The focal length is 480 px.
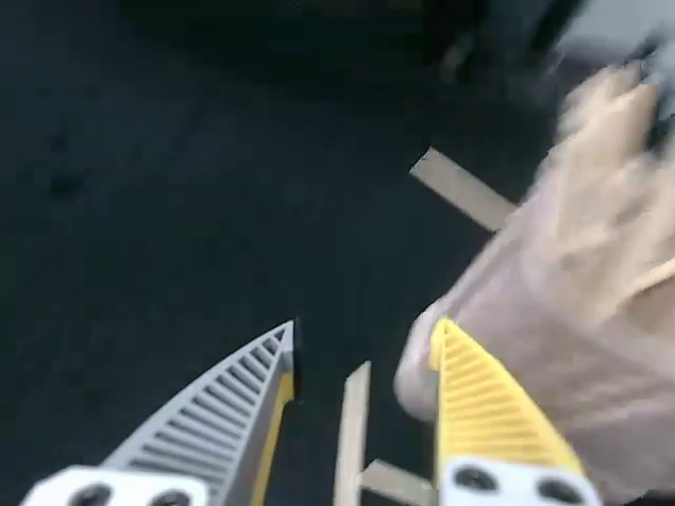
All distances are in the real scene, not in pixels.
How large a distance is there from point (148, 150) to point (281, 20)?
0.555 feet

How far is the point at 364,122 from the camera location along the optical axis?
36.3 cm

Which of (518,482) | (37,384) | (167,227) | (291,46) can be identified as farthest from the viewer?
(291,46)

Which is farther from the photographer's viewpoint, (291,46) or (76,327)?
(291,46)

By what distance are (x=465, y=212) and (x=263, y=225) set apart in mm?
142

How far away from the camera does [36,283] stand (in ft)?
0.894

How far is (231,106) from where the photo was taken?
35.1 cm

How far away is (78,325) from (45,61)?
0.676 feet

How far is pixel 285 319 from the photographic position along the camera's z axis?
0.925 feet

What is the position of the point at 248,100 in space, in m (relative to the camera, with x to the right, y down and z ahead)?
(-0.058, -0.108, 0.357)

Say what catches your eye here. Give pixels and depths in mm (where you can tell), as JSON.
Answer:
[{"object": "loose chopstick", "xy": [352, 433], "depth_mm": 261}, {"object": "black counter", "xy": [158, 211], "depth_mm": 303}, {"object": "basket", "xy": [570, 316]}]

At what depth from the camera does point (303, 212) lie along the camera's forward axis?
1.043 feet

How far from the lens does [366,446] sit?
0.849ft

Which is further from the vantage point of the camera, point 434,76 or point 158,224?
point 434,76

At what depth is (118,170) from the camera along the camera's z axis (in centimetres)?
31.3

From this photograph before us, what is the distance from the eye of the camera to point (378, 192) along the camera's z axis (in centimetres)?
33.4

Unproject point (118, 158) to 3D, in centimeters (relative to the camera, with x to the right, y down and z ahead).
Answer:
(-13.7, -5.8, 31.7)

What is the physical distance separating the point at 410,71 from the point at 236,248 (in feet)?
0.708
